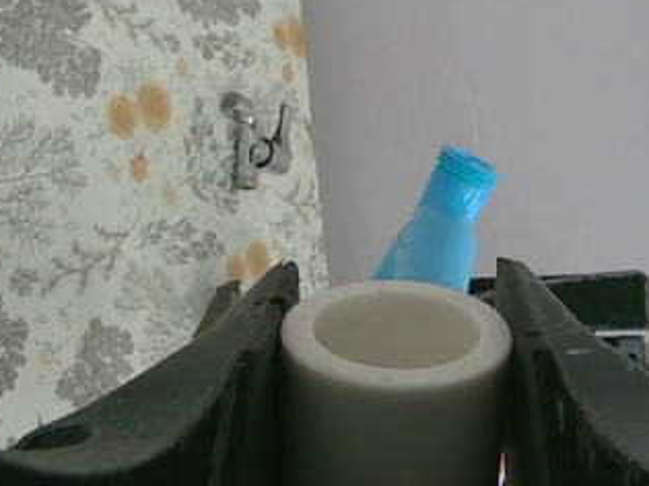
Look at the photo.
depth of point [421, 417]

Close to 10.5cm.

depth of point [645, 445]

Close to 6.6cm.

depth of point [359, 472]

Close to 10.9cm.

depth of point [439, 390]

Close to 10.4cm.

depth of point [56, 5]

Close to 53.9cm.

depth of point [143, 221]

Close to 60.0cm.

